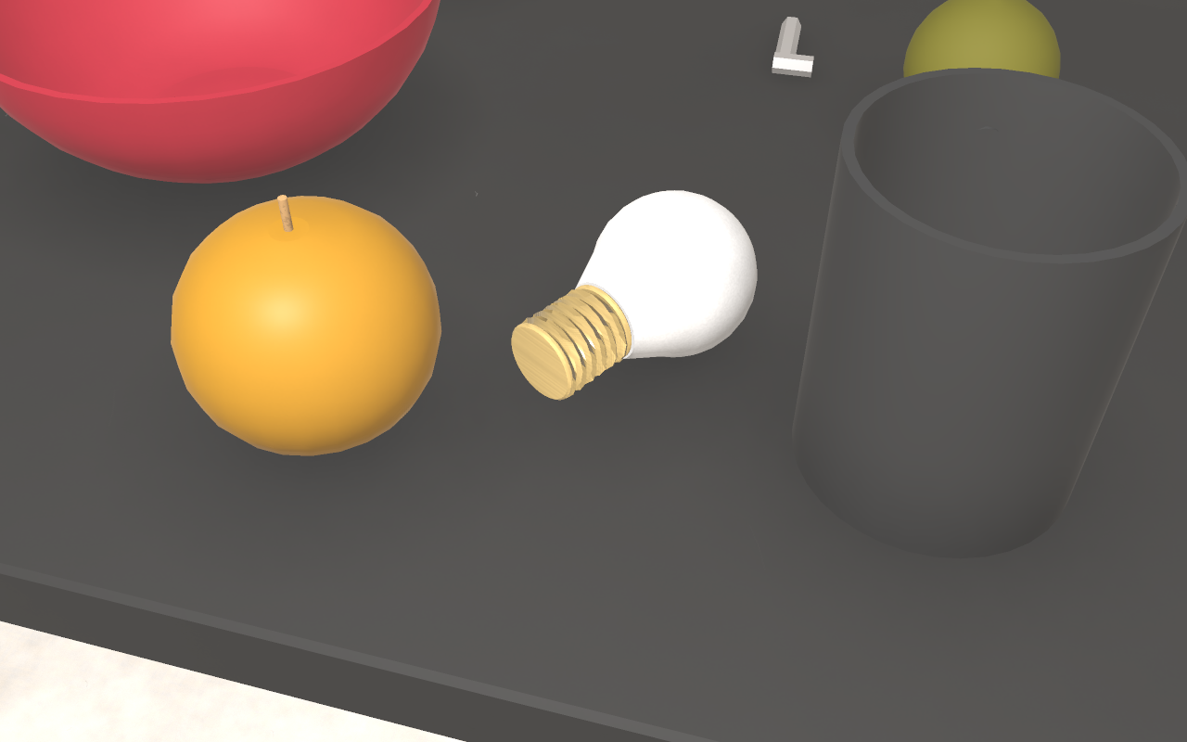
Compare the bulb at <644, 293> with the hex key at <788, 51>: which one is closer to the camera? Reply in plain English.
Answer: Of the bulb at <644, 293> and the hex key at <788, 51>, the lower depth value goes to the bulb.
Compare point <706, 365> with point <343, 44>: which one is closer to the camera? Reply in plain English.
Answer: Of point <706, 365> and point <343, 44>, the lower depth value goes to point <706, 365>.
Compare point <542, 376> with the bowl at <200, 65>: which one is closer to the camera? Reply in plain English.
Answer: Of point <542, 376> and the bowl at <200, 65>, the lower depth value goes to point <542, 376>.
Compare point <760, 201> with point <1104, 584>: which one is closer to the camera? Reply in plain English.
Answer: Of point <760, 201> and point <1104, 584>, the lower depth value goes to point <1104, 584>.
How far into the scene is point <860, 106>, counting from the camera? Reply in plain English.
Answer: Point <860, 106> is at a depth of 12.2 inches.
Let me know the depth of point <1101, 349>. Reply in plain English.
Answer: The camera depth at point <1101, 349> is 11.3 inches.
